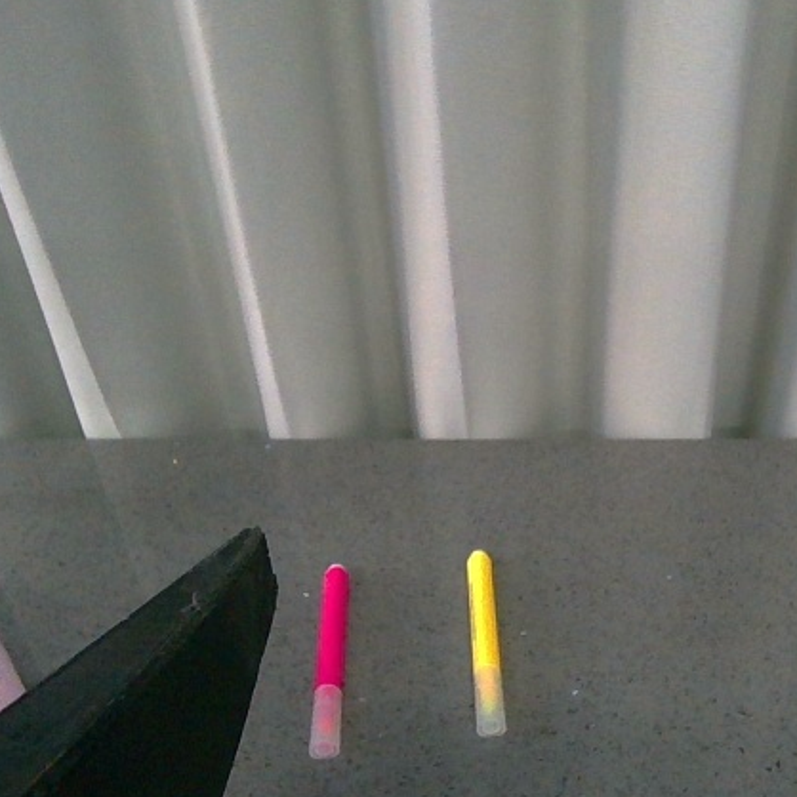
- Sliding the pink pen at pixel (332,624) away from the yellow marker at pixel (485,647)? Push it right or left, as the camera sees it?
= left
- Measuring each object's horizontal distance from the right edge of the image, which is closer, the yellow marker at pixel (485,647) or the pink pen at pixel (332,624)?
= the yellow marker
